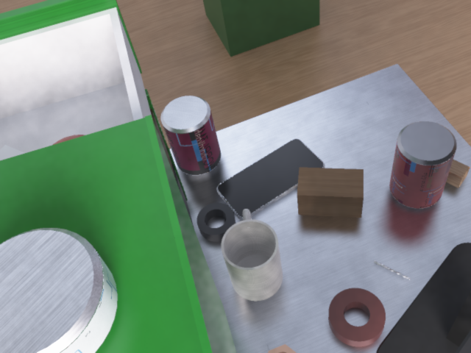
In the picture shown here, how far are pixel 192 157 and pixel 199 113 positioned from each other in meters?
0.070

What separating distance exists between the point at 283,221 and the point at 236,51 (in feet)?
4.354

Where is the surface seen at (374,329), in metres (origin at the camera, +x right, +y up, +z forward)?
(0.169, -0.185, 0.652)

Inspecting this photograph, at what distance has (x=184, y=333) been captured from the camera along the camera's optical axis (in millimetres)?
309

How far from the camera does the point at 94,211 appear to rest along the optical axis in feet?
1.210

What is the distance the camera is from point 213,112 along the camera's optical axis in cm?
185.3

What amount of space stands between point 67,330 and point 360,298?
472mm

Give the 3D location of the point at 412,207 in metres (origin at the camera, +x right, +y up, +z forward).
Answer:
(0.250, -0.044, 0.760)

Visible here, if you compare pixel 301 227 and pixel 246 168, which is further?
pixel 246 168

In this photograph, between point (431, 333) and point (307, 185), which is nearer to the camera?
point (431, 333)

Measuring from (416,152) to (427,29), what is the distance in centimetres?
144.6

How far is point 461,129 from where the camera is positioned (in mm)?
1674

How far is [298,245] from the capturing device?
755mm

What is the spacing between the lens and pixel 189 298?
32.1 centimetres

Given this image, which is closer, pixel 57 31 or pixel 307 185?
pixel 57 31

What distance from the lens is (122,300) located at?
12.85 inches

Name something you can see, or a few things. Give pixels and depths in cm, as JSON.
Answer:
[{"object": "can", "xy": [191, 134], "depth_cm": 76.9}]

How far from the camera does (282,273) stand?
71.9 cm
